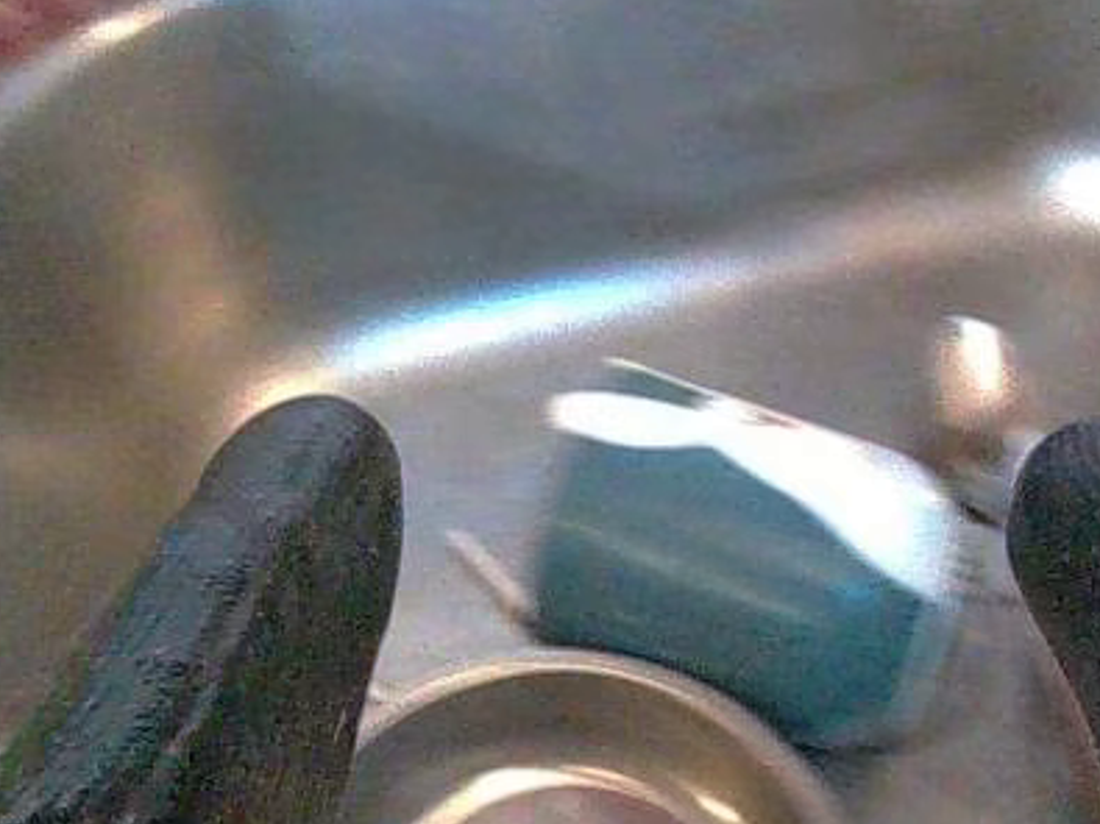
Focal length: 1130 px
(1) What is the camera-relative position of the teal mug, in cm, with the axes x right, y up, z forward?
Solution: (2.6, -4.3, 25.8)
